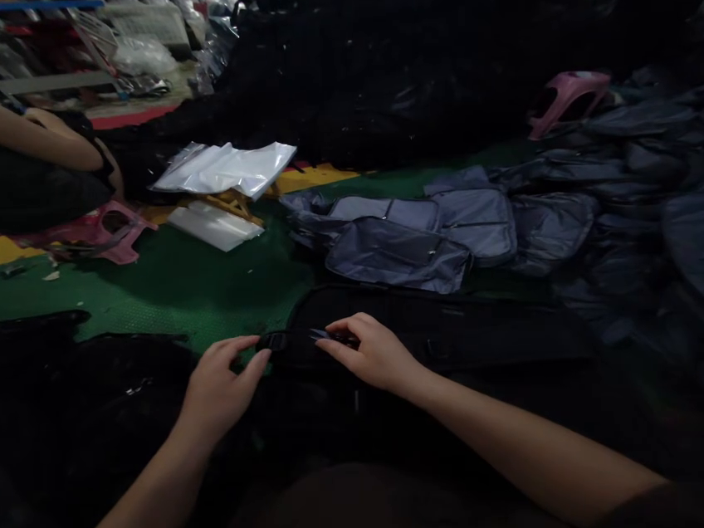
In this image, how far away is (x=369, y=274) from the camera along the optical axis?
920mm

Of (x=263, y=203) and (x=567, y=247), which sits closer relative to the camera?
(x=567, y=247)

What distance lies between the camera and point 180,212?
4.212 feet

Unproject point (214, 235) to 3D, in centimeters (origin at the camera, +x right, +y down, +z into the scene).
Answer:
(-64.0, -17.8, 118.7)

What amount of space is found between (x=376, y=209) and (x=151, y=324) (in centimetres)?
105.8

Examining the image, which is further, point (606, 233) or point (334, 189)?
point (334, 189)

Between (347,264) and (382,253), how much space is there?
13.7cm

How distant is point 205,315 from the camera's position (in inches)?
37.86

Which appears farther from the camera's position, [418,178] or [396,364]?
[418,178]

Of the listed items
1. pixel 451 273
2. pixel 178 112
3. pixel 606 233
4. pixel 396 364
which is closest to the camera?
pixel 396 364

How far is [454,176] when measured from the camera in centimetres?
143.0

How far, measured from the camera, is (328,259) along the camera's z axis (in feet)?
3.035

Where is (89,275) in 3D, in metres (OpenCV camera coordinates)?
(-1.137, 0.065, 1.080)

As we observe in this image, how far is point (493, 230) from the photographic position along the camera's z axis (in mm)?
1080

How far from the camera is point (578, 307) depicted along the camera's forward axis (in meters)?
0.986

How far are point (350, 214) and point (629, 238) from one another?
1005 mm

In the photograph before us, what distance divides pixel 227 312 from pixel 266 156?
0.891 metres

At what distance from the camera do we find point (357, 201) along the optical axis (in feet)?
4.029

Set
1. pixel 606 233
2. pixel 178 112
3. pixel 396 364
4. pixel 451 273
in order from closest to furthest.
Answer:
pixel 396 364, pixel 451 273, pixel 606 233, pixel 178 112

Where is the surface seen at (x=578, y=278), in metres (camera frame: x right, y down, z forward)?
(0.852, 0.071, 1.030)

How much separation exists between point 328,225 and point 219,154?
0.713 meters

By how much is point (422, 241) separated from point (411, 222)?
0.176m

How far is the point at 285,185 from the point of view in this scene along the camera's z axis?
151.5 centimetres
